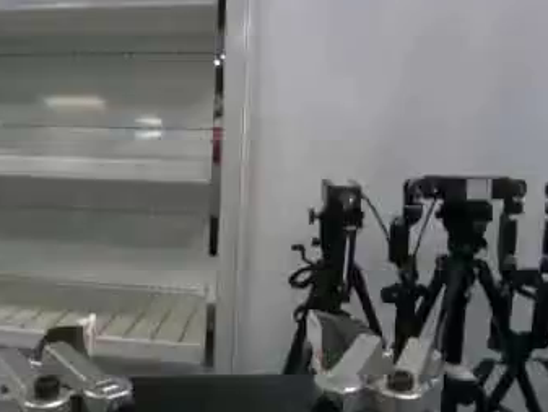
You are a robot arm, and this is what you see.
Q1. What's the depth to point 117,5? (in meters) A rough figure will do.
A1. Point 117,5 sits about 1.06 m away.

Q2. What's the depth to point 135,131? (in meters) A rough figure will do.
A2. Point 135,131 sits about 1.43 m away.

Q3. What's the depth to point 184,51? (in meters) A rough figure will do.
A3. Point 184,51 sits about 1.40 m away.

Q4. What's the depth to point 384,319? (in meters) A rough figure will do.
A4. Point 384,319 sits about 1.44 m away.

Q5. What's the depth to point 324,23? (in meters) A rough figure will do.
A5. Point 324,23 sits about 1.56 m away.

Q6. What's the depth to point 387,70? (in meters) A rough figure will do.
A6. Point 387,70 sits about 1.59 m away.

